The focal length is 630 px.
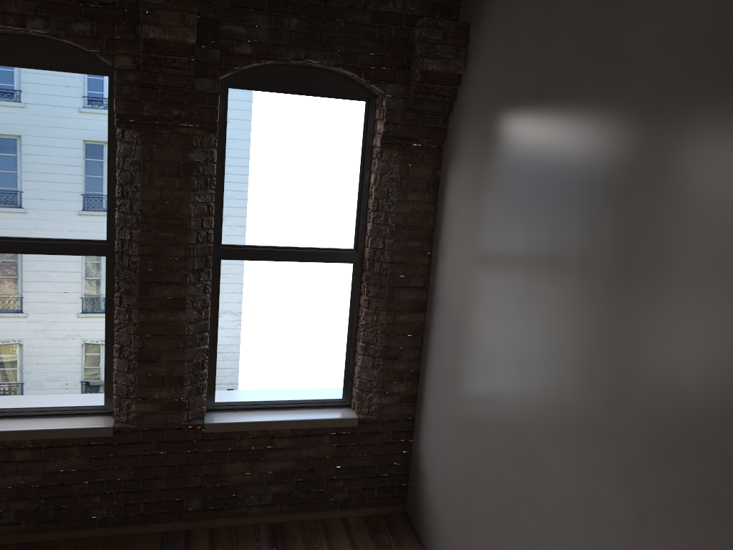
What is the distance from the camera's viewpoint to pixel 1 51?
3.31m

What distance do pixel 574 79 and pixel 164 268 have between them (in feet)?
7.75

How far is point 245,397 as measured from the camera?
402 centimetres

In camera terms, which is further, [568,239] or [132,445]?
[132,445]

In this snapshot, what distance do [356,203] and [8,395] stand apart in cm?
233

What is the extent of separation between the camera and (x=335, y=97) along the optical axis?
12.5 ft

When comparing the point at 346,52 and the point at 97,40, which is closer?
the point at 97,40

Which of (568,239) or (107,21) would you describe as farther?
(107,21)

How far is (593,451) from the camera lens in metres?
2.32

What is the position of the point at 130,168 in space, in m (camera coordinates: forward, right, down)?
(3.46, -1.29, -0.42)

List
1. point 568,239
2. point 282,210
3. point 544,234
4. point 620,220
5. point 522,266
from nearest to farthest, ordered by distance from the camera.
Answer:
point 620,220
point 568,239
point 544,234
point 522,266
point 282,210

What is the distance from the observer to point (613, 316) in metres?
2.24

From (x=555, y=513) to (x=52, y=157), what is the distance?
309cm

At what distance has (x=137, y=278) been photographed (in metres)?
3.55

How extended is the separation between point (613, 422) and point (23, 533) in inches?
132

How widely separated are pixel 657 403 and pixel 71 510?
3312 mm

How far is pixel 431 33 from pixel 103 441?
2976 mm

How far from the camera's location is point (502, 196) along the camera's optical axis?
10.1 feet

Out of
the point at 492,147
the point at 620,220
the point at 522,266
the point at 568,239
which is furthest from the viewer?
the point at 492,147

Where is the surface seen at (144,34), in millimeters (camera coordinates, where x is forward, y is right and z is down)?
(3122, -1091, -1042)

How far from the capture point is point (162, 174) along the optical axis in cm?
348

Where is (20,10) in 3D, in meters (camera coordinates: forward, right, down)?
(3.12, -1.70, -1.16)

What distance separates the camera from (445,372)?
370 cm
